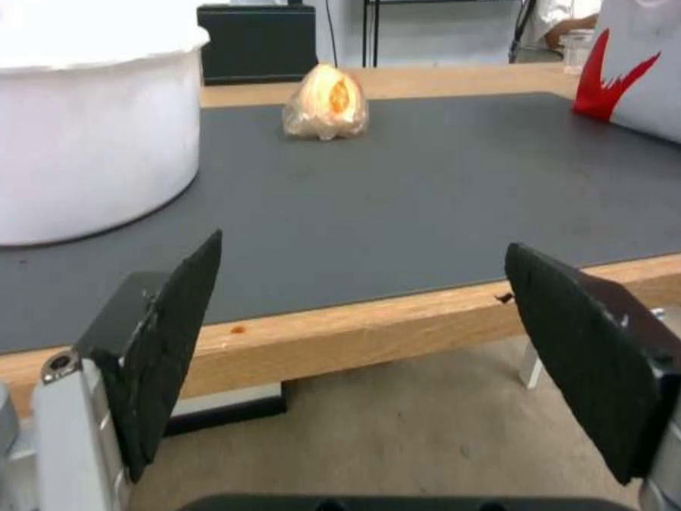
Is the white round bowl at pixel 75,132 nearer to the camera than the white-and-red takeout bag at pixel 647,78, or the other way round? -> white round bowl
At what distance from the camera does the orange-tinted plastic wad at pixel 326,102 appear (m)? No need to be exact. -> 0.42
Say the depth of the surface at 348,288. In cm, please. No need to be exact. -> 24
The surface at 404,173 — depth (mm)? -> 378
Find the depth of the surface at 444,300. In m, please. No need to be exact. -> 0.24
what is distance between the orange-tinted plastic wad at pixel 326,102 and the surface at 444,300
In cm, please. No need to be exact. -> 25
